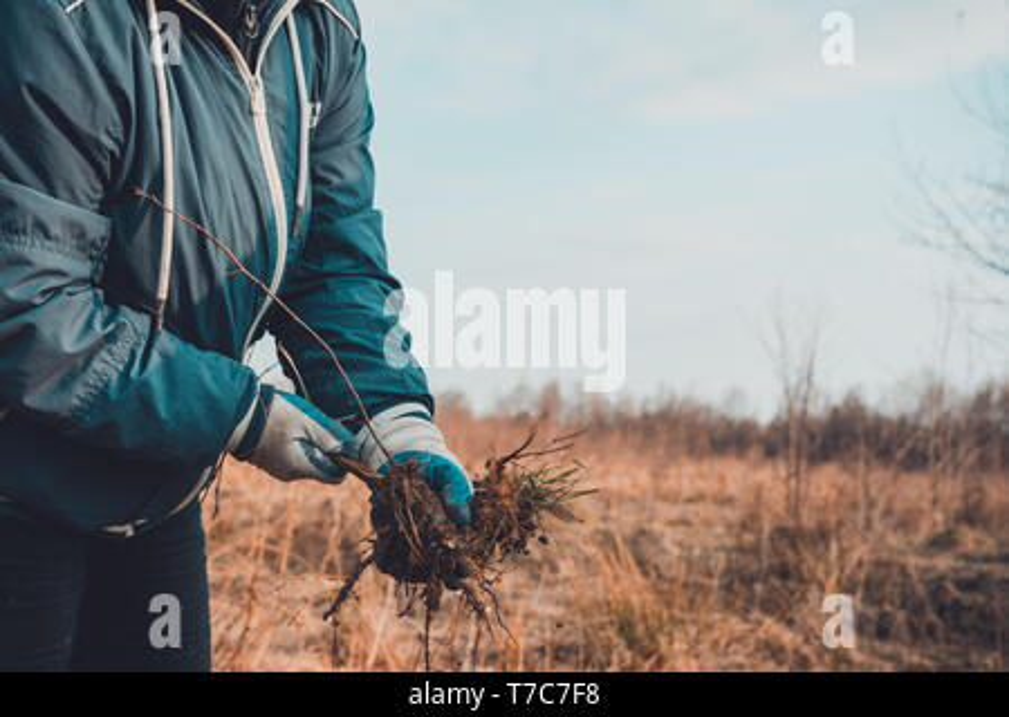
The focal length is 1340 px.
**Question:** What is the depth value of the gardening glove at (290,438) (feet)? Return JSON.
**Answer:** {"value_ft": 4.5}

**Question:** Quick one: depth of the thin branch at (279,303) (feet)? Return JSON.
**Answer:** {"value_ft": 4.4}

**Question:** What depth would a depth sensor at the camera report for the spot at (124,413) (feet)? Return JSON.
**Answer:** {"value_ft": 4.1}

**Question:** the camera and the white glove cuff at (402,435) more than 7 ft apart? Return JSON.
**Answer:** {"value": false}

